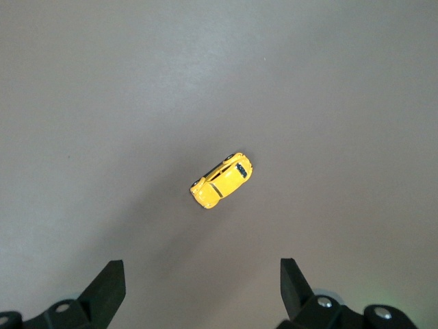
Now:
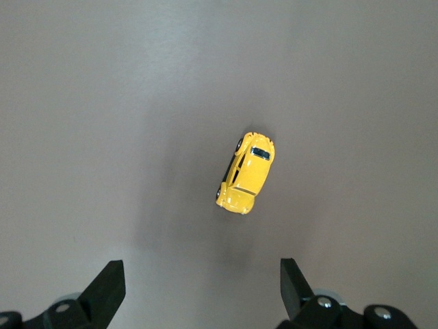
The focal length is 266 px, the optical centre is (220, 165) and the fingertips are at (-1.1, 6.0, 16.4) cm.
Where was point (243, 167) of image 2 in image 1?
[224, 174]
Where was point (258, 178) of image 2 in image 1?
[230, 186]
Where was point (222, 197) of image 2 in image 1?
[197, 187]
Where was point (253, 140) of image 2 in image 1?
[240, 159]
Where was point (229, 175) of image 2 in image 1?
[211, 174]
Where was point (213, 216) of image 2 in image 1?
[181, 199]
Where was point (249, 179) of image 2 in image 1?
[223, 183]
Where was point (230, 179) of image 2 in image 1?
[210, 177]
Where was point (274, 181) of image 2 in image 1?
[241, 190]
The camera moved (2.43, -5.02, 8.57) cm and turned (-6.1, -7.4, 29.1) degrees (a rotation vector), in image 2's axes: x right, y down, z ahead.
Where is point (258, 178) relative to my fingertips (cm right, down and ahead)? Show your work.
In image 1: (230, 186)
Lens distortion: small
With the camera's turn undone = (230, 186) rotated by (6.1, 7.4, -29.1) degrees = (265, 143)
Shift in y = 143 - 178 = -35 px
Pixels from centre = 143 - 165 = -22 px
Depth = (focal length · move down - pixels from centre · move ahead) / shift = (266 · (-5.02) - (-22) · 8.57) / (-35) = (-1335.32 - (-188.54)) / (-35) = -1146.78 / (-35) = 32.8 cm
Right of the camera = (x - centre x) · depth / focal length = (258 - 220) · 32.8 / 266 = 4.7 cm
Down from the camera = (y - centre y) · depth / focal length = (178 - 165) · 32.8 / 266 = 1.6 cm
From the fingertips = (right, down, depth) - fingertips = (4.7, 1.6, 32.8) - (-1.1, 6.0, 16.4) = (5.8, -4.4, 16.4) cm
Between the fingers? no
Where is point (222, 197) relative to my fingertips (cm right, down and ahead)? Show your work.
In image 1: (197, 187)
Lens distortion: small
With the camera's turn undone = (197, 187) rotated by (6.1, 7.4, -29.1) degrees = (237, 160)
Shift in y = 160 - 197 = -37 px
Pixels from centre = 160 - 165 = -5 px
Depth = (focal length · move down - pixels from centre · move ahead) / shift = (266 · (-5.02) - (-5) · 8.57) / (-37) = (-1335.32 - (-42.85)) / (-37) = -1292.47 / (-37) = 34.9 cm
Right of the camera = (x - centre x) · depth / focal length = (222 - 220) · 34.9 / 266 = 0.3 cm
Down from the camera = (y - centre y) · depth / focal length = (197 - 165) · 34.9 / 266 = 4.2 cm
From the fingertips = (right, down, depth) - fingertips = (0.3, 4.2, 34.9) - (-1.1, 6.0, 16.4) = (1.4, -1.8, 18.5) cm
Between the fingers? no
